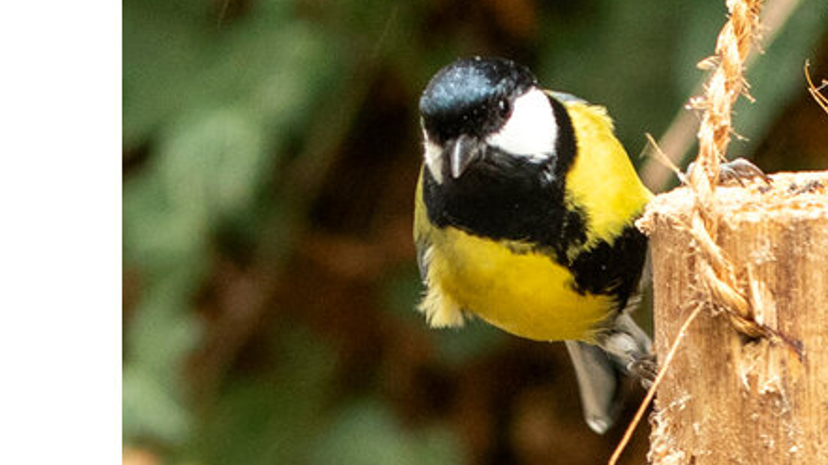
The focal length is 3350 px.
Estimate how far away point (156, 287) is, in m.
1.222
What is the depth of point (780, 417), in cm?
73.4
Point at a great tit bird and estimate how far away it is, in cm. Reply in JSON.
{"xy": [532, 222], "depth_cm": 100.1}
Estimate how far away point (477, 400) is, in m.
1.305
